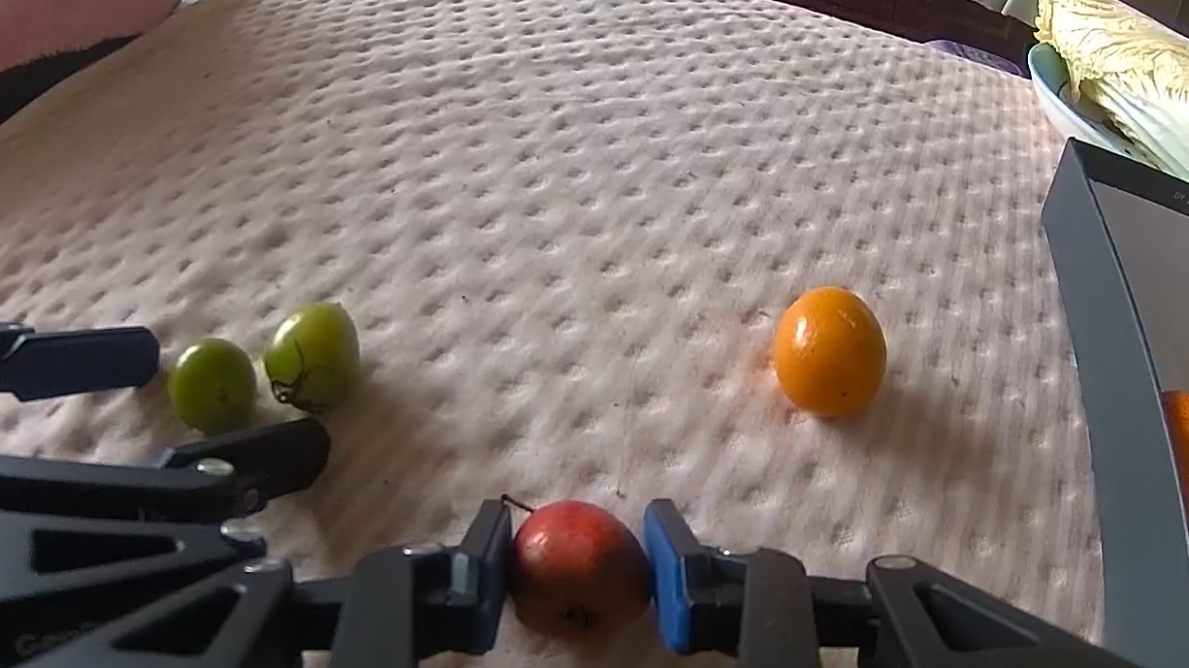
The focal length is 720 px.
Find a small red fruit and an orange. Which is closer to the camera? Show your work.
Small red fruit: pixel (579, 571), depth: about 12.2 cm
Orange: pixel (831, 352), depth: about 18.4 cm
Comparison: 12.2 < 18.4
Closer: small red fruit
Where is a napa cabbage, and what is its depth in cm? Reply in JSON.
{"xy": [1163, 90], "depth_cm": 27.1}
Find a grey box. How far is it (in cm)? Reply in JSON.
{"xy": [1113, 371], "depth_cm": 17.7}
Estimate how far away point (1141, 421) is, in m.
0.15
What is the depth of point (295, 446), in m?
0.17
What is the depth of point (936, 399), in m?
0.20
